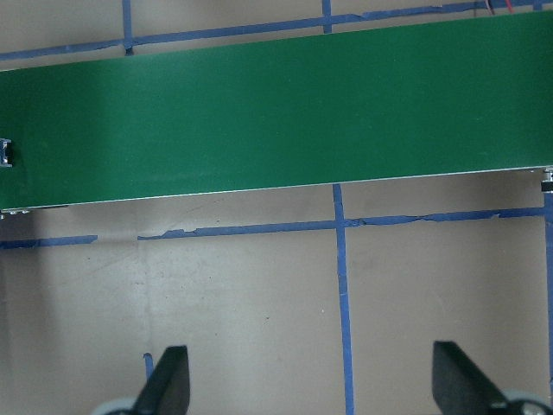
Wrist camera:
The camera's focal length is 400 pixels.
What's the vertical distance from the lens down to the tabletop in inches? 18.9
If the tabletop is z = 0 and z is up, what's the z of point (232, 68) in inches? 2.7
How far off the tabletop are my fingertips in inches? 12.7
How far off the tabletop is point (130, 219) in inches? 0.0
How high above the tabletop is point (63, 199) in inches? 2.8
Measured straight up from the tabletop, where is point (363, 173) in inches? 2.9
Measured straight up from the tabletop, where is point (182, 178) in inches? 2.8
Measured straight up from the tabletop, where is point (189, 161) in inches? 2.7
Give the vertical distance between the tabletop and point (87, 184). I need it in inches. 2.8
